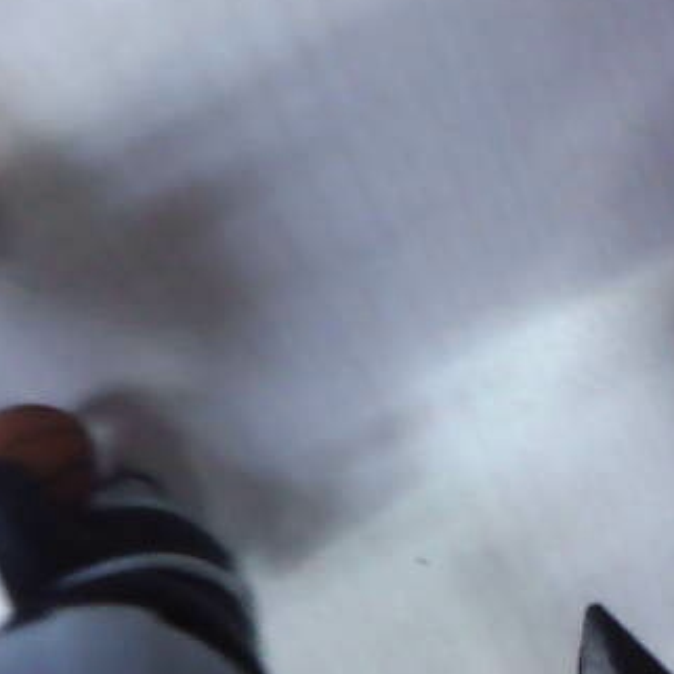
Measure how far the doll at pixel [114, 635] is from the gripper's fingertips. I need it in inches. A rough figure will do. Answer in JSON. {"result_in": 1}
